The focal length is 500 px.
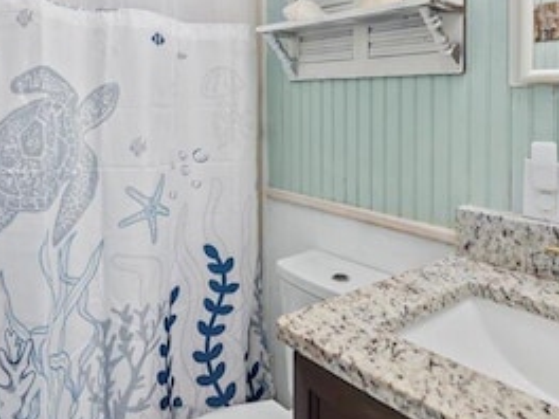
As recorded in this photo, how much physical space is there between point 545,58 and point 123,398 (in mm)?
1364

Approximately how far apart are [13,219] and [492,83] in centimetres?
117

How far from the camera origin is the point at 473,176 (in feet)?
3.89

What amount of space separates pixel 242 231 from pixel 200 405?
1.76 feet

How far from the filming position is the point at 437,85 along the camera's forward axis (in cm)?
122

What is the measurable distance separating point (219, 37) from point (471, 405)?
1225 mm

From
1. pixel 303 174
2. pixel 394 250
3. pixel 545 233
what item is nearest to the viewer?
pixel 545 233

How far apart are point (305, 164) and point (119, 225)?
0.59m

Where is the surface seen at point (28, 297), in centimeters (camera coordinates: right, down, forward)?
(-63, 21, 127)

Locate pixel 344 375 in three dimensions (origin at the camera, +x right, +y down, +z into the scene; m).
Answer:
(0.08, 0.22, 0.77)

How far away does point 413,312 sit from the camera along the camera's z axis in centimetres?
94

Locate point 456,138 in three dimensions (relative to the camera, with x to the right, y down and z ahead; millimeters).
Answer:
(405, -178, 1199)

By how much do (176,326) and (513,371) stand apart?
0.95m

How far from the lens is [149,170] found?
1.45m

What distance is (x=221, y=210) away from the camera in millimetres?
1619

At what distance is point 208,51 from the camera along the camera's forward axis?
1510 mm

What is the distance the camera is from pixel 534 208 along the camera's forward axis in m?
1.09

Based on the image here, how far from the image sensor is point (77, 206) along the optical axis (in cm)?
131

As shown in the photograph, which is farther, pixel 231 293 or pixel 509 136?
pixel 231 293

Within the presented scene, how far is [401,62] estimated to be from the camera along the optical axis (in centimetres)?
126

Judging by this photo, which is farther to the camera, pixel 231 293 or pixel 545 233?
pixel 231 293

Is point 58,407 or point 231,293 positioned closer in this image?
point 58,407

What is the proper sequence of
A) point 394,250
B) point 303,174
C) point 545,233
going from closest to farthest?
1. point 545,233
2. point 394,250
3. point 303,174
